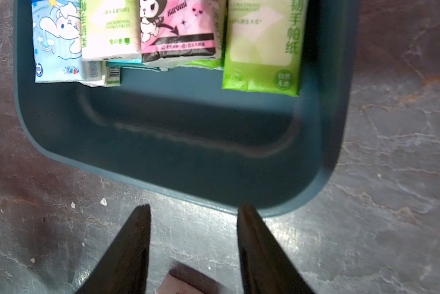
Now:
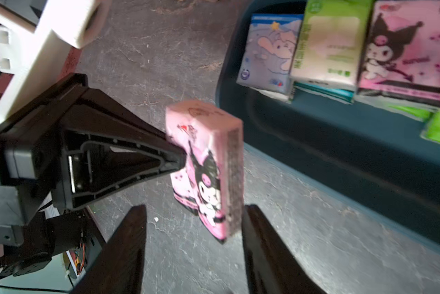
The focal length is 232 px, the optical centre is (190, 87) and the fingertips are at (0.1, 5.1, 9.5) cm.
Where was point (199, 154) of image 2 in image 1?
out of view
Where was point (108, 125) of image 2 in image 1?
out of view
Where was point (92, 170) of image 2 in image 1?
out of view
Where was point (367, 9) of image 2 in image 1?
out of view
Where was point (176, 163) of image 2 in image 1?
out of view
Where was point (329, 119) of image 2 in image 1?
[157, 92]
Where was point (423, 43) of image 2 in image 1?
out of view
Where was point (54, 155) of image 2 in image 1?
out of view
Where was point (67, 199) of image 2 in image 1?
out of view
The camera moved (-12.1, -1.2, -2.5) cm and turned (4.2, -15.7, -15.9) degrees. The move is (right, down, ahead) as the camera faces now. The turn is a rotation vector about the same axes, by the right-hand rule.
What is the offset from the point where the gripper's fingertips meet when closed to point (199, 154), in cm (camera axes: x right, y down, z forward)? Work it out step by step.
In image 1: out of view, so can't triangulate
Depth by eye ≈ 13.8 cm
Right of the camera ≈ 0.5 cm
Down from the camera ≈ 3.8 cm
From the fingertips = (right, down, depth) - fingertips = (0.5, 3.8, 13.8) - (0.1, 5.1, 9.5) = (0.4, -1.3, 4.3) cm
Would closing now pinch that exact spot? no
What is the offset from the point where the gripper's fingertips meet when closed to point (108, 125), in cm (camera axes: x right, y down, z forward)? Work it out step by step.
In image 1: out of view, so can't triangulate
Depth by eye ≈ 14.5 cm
Right of the camera ≈ -5.1 cm
Down from the camera ≈ 2.2 cm
From the fingertips = (right, down, depth) - fingertips = (-5.1, 2.2, 14.5) - (0.1, 5.1, 9.5) = (-5.2, -2.9, 5.0) cm
Would closing now pinch that exact spot? no
